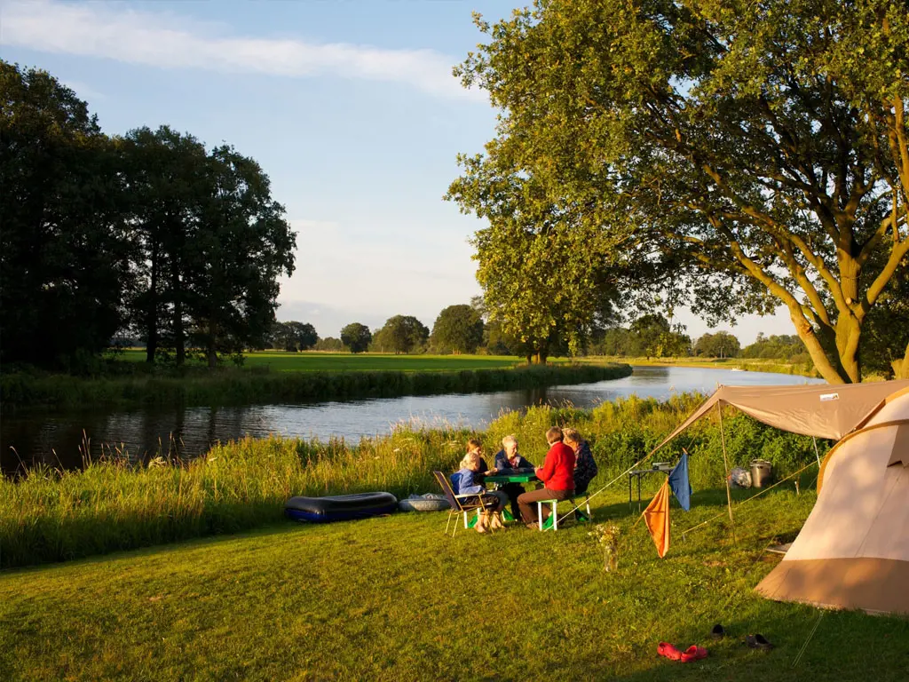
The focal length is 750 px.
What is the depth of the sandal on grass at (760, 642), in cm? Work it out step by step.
Edges: (745, 642), (772, 644)
True size ≈ 20.9 cm
Size in pixels = √((772 - 745)² + (644 - 642)²) = 27 px
Distance = focal length · true size / size in pixels = 750 · 20.9 / 27 = 580.6 cm
